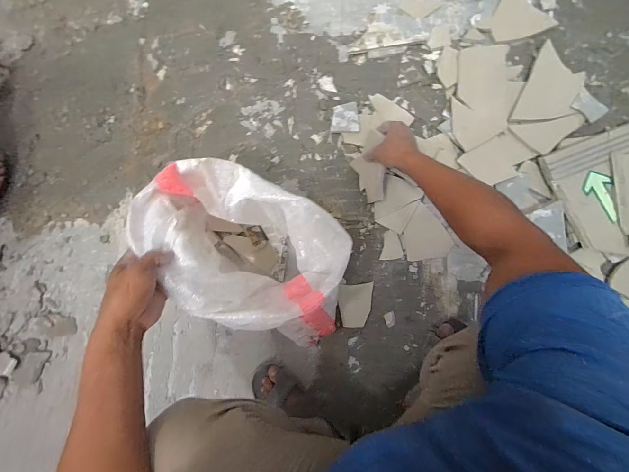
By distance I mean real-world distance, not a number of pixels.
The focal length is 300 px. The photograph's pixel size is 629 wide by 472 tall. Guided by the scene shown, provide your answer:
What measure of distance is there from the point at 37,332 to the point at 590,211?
1.341m

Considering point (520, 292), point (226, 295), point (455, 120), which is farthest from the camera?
point (455, 120)

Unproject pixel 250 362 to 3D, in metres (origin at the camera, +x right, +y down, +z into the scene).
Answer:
(-0.153, 0.303, 0.729)

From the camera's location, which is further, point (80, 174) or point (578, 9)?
point (80, 174)

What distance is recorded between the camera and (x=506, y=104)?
669mm

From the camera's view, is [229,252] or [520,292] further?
[229,252]

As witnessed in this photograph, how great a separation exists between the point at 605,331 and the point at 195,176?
20.10 inches

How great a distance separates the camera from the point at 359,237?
718 mm

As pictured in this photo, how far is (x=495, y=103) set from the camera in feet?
2.203

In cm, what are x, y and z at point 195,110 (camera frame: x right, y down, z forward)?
(-31.3, -33.0, 80.1)

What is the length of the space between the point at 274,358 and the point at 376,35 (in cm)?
80.3

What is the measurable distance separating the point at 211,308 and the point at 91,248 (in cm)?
58.9

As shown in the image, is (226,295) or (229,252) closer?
(226,295)

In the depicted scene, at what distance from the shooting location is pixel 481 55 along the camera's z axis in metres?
0.680

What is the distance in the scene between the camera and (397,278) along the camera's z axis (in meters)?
0.702

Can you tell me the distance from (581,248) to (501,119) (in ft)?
1.032

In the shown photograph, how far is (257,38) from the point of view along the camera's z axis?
786 millimetres

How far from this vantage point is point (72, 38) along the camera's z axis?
0.861m

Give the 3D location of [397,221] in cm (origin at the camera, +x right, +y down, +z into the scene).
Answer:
(19.0, -3.3, 69.4)

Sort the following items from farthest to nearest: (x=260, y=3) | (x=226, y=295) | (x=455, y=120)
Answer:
(x=260, y=3) > (x=455, y=120) > (x=226, y=295)

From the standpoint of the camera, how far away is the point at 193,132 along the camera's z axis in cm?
79.6

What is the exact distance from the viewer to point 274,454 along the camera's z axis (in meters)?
0.397

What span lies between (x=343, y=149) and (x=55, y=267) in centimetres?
82.4
